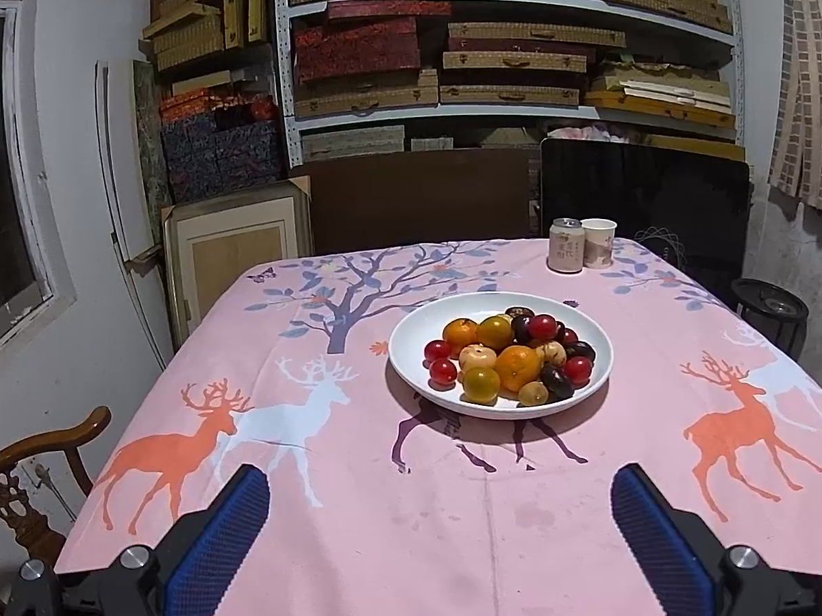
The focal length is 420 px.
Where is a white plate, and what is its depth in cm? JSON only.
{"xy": [424, 326], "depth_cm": 53.8}
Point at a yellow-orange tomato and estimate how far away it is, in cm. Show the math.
Position in the image: (519, 363)
Edge pixels: (500, 378), (536, 353)
Span in pixels = sqrt((536 - 500)^2 + (378 - 353)^2) = 44 px
True span ≈ 4.4 cm
Depth = focal length * true span / span in pixels = 420 * 4.4 / 44 = 42.0 cm
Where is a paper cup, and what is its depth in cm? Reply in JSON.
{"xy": [599, 230], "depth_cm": 70.4}
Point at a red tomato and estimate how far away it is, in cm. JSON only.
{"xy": [542, 326], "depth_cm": 45.6}
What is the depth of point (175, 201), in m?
1.499
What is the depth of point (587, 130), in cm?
142.1
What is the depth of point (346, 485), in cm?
34.6
